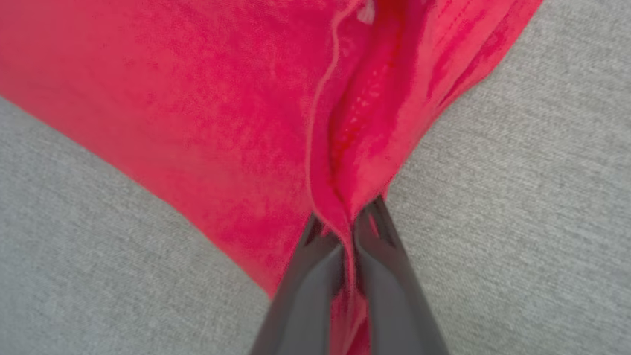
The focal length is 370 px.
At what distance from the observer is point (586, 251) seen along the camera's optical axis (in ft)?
0.373

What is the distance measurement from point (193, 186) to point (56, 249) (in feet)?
0.239

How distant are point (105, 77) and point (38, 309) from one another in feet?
0.354

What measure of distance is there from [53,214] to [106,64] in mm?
69

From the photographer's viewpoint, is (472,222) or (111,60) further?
(111,60)

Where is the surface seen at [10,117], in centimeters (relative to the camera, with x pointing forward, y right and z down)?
(16.5, -13.7, -2.7)

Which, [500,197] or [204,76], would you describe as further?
[204,76]

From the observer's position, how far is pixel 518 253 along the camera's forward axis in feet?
0.388

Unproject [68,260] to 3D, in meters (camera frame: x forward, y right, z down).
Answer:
(0.160, -0.105, 0.035)

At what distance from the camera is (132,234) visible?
0.496 ft

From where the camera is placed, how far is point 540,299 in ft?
0.382

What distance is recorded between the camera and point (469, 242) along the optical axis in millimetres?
121

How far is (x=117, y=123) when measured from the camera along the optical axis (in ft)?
0.485

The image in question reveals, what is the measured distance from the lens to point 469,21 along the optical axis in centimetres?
11.9

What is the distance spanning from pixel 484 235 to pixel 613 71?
0.070 metres

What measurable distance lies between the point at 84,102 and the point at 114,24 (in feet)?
0.112

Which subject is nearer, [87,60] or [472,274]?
[472,274]

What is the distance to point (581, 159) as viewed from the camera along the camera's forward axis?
0.376ft

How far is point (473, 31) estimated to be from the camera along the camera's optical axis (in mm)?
118

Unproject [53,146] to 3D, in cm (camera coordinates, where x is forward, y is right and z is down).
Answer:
(15.9, -11.2, -1.3)

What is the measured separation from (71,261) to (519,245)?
17.6 centimetres
